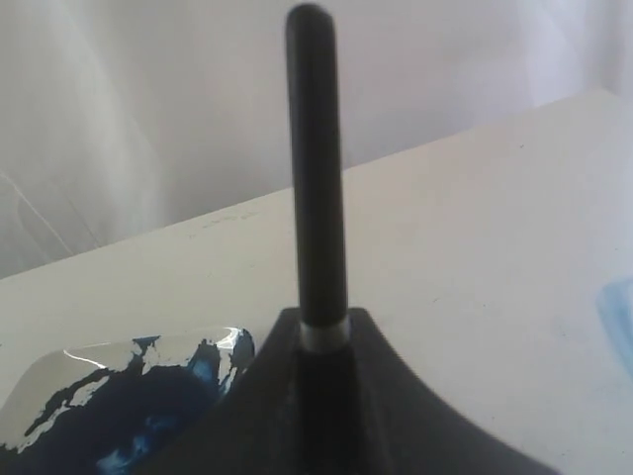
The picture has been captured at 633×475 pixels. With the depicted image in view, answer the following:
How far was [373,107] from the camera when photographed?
63.1 centimetres

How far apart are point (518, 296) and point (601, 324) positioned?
0.058 metres

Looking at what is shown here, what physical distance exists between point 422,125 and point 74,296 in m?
0.483

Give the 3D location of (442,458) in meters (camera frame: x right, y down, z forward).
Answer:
(0.016, 0.031, 0.062)

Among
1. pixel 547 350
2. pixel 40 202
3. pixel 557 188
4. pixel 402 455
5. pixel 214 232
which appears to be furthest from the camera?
pixel 40 202

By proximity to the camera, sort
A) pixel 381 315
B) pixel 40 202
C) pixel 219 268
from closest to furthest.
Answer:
pixel 381 315
pixel 219 268
pixel 40 202

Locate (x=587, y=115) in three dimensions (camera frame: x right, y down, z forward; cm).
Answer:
(30.1, -11.2, 54.5)

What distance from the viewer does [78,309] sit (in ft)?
1.803

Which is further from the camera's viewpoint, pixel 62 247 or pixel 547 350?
pixel 62 247

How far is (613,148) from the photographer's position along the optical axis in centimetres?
48.4

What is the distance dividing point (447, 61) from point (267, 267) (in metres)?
0.340

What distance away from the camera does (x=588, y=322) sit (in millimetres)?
341

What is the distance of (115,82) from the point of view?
59.9cm

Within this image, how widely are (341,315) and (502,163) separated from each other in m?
0.475

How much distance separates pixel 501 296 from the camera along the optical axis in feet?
1.250

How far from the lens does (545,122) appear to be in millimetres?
560

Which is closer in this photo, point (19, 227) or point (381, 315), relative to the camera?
point (381, 315)

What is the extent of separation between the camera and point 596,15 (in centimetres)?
59.4

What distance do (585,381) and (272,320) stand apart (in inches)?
9.68

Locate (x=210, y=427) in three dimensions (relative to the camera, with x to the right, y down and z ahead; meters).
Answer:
(-0.016, 0.032, 0.074)

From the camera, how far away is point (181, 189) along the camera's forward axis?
0.685m

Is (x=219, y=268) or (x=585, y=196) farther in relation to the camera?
(x=219, y=268)

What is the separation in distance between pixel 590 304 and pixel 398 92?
361 mm
